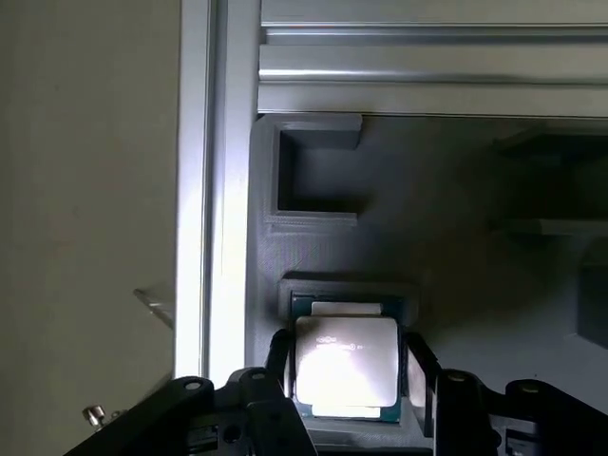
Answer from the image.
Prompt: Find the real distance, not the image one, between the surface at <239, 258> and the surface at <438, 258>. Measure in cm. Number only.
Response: 8.7

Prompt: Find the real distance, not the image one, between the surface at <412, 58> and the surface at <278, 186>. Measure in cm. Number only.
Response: 8.8

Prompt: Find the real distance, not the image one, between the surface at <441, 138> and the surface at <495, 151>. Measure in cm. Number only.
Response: 2.3

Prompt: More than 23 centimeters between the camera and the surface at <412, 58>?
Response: No

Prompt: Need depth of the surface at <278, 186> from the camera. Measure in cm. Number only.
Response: 12.9

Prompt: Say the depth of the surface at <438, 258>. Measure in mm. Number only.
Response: 159

